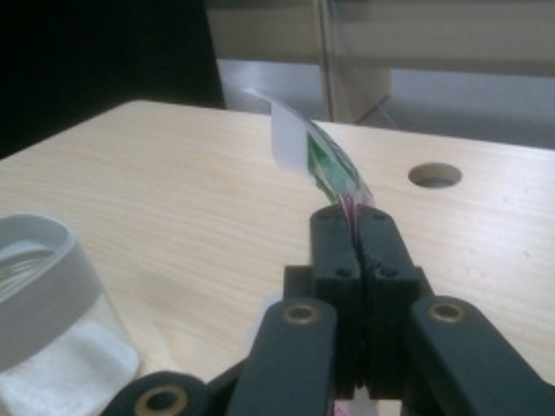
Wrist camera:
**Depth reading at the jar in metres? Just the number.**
0.206

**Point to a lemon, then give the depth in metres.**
No lemon in this image

